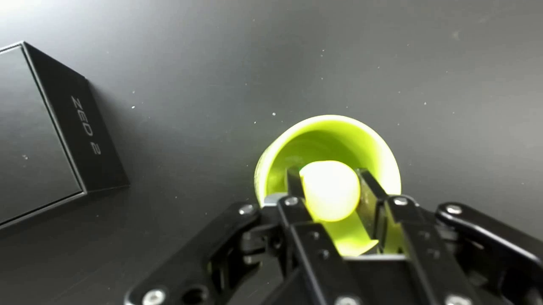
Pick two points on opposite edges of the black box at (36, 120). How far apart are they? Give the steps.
Actual size ≈ 10.0 cm
Edge pixels: (11, 45), (63, 202)
Apparent size = √((63 - 11)² + (202 - 45)²) = 165 px
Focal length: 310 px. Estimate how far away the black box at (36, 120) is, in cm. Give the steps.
Distance = focal length · actual size / apparent size = 310 · 10.0 / 165 = 18.8 cm
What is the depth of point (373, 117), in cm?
29.1
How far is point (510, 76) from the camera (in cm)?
30.7
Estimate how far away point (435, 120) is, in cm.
29.7
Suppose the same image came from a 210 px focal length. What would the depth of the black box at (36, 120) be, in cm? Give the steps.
Distance = focal length · actual size / apparent size = 210 · 10.0 / 165 = 12.7 cm
